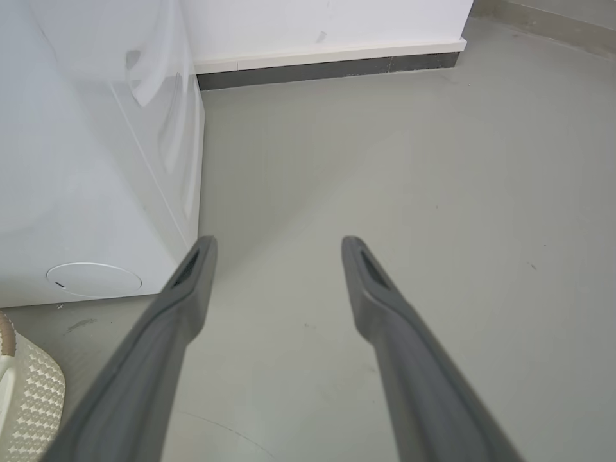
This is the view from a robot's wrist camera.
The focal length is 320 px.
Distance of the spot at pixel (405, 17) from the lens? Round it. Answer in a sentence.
In this image, the depth of the spot at pixel (405, 17) is roughly 0.76 metres.
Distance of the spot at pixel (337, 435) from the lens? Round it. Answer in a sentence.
In this image, the depth of the spot at pixel (337, 435) is roughly 0.39 metres.
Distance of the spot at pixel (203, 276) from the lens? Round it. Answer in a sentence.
In this image, the depth of the spot at pixel (203, 276) is roughly 0.09 metres.
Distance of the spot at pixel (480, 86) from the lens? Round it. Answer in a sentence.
In this image, the depth of the spot at pixel (480, 86) is roughly 0.85 metres.
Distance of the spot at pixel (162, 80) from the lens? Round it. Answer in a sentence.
In this image, the depth of the spot at pixel (162, 80) is roughly 0.40 metres.
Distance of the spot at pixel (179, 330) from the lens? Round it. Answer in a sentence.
In this image, the depth of the spot at pixel (179, 330) is roughly 0.08 metres.
